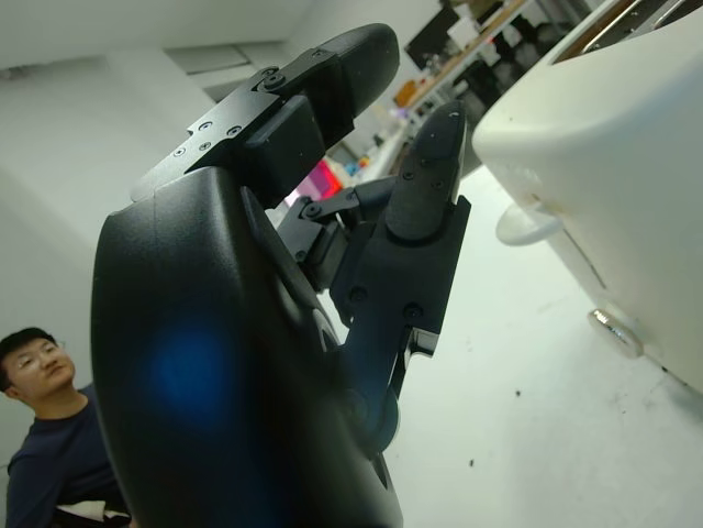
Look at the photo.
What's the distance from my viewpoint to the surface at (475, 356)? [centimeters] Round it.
Roughly 29 centimeters.
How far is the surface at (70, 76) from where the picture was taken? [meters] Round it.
Roughly 2.09 meters.
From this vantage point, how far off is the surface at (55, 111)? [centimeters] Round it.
Roughly 191 centimeters.
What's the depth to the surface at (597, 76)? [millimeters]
Roughly 115 millimeters.
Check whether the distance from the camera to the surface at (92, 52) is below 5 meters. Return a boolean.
True
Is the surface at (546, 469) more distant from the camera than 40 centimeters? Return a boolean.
False
